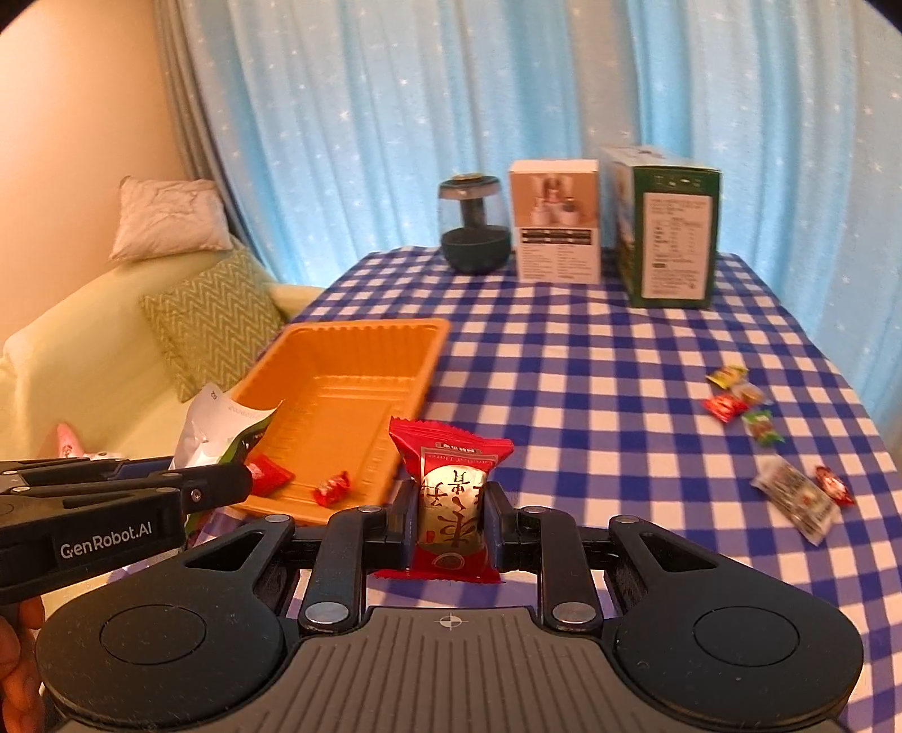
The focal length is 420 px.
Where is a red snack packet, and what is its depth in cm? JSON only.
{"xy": [449, 462], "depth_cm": 13.6}
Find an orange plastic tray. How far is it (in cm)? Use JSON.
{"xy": [343, 378], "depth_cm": 52.2}
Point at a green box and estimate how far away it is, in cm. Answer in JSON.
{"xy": [668, 197], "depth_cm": 44.3}
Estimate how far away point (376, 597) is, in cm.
28.9
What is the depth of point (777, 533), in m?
0.26
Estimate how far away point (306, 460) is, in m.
0.42
